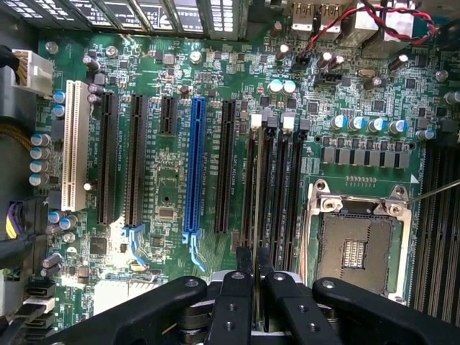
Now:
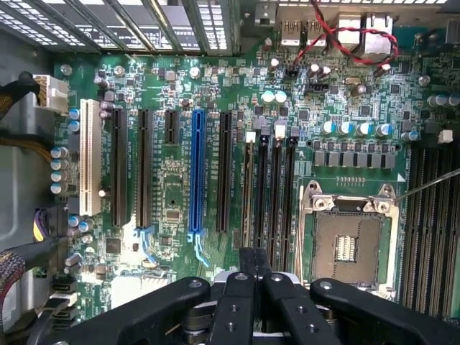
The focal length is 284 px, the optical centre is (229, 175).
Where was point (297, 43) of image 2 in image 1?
[310, 28]
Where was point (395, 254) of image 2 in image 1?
[406, 261]
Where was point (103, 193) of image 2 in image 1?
[89, 187]
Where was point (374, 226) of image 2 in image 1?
[384, 230]
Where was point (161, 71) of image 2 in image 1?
[158, 54]
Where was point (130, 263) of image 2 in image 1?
[117, 265]
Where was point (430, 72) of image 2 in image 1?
[448, 67]
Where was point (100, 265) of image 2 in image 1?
[82, 267]
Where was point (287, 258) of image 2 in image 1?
[291, 263]
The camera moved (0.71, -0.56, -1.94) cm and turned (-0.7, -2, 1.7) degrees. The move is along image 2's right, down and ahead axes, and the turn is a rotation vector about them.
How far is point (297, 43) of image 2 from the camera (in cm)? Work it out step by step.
Match in image 1: (310, 28)
Lens distortion: small
Without the rotation = (310, 28) rotated by (0.7, 2, -1.7) degrees = (317, 19)
Parallax in y = 19 - 43 = -24 px
Pixels from centre = 19 - 175 = -156 px
Depth = (focal length * move down - pixels from centre * move ahead) / parallax = (284 * (-0.56) - (-156) * (-1.94)) / (-24) = (-159.04 - 302.64) / (-24) = -461.68 / (-24) = 19.2 cm
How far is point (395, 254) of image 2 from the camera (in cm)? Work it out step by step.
Match in image 1: (406, 261)
Lens distortion: small
Without the rotation = (406, 261) rotated by (0.7, 2, -1.7) degrees = (422, 254)
Parallax in x = 422 - 395 = 27 px
Pixels from centre = 422 - 229 = 193 px
Depth = (focal length * move right - pixels from centre * move ahead) / parallax = (284 * 0.71 - 193 * (-1.94)) / 27 = (201.64 - (-374.42)) / 27 = 576.06 / 27 = 21.3 cm
